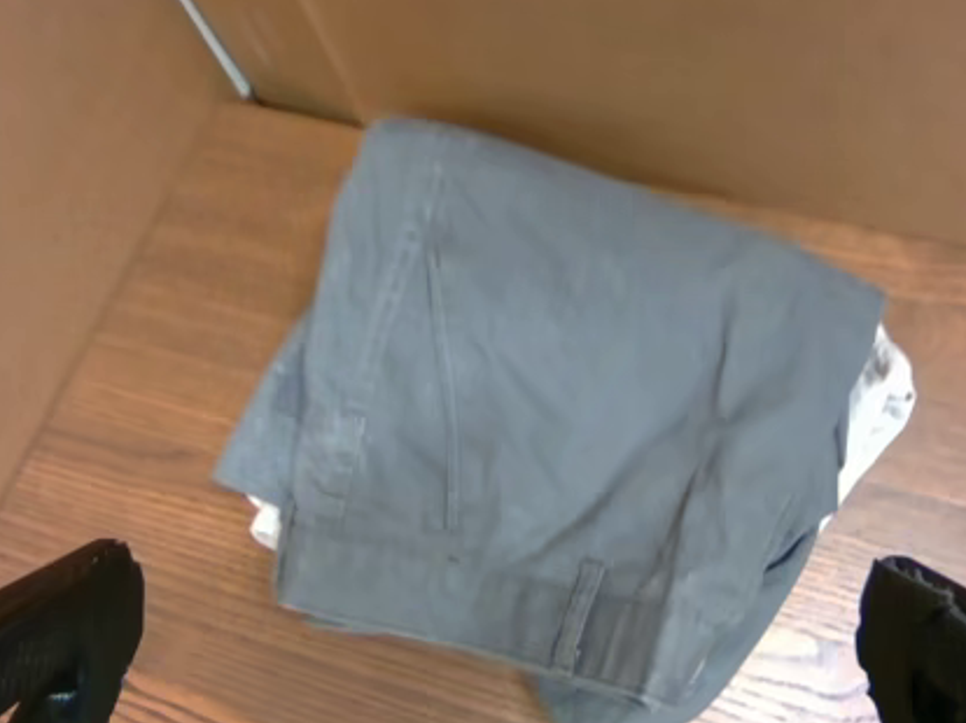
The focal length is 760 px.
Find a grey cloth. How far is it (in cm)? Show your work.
Pixel: (535, 441)
Endpoints: (455, 645), (655, 198)
Span in the image = √((655 − 455)² + (645 − 198)²) = 490 px
Physical span ≈ 23.8 cm
Distance from the camera = focal length × physical span ÷ span in the image = 760 × 23.8 ÷ 490 = 36.9 cm
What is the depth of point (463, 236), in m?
0.377
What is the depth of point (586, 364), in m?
0.359
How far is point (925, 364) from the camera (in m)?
0.448
